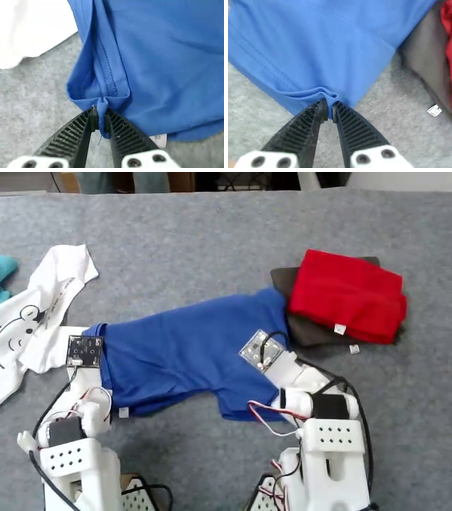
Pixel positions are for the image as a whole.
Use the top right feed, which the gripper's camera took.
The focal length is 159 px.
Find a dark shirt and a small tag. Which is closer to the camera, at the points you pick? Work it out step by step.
Dark shirt: pixel (424, 67), depth ~ 14.4 cm
Small tag: pixel (434, 110), depth ~ 19.7 cm
Comparison: 14.4 < 19.7
Closer to the camera: dark shirt
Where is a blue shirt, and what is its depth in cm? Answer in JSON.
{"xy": [319, 46], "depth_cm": 13.6}
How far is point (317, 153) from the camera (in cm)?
16.4
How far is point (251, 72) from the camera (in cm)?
12.6
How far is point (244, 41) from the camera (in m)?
0.124
